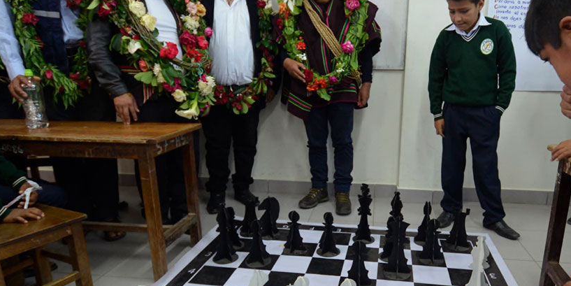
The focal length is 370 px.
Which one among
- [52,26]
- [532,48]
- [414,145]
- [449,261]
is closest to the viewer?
[532,48]

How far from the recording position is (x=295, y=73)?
7.96 feet

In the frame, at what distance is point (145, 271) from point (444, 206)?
1761 mm

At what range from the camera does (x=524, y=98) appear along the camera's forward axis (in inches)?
95.9

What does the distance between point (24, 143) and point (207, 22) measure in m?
1.22

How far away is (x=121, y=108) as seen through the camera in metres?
2.08

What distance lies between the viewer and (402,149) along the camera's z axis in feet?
8.72

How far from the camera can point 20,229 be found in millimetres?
1570

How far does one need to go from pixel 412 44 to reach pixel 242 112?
1.28 meters

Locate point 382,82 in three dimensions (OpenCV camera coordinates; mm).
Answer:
(727, -445, 2645)

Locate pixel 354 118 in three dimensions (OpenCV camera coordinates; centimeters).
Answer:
(54, -19, 276)

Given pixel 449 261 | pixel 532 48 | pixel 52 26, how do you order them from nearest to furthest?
pixel 532 48 → pixel 449 261 → pixel 52 26

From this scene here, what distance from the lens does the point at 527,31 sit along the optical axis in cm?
78

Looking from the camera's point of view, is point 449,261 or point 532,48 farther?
point 449,261

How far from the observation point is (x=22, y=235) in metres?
1.51

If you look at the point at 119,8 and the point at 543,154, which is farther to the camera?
the point at 543,154

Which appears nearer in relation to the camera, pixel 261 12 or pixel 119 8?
pixel 119 8

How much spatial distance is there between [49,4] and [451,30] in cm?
225

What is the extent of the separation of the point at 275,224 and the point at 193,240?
18.1 inches

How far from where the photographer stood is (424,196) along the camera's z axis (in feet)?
8.83

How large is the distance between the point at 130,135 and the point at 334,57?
131 centimetres

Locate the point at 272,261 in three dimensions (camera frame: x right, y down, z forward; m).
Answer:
(-0.05, 0.60, 1.93)

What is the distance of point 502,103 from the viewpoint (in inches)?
79.9
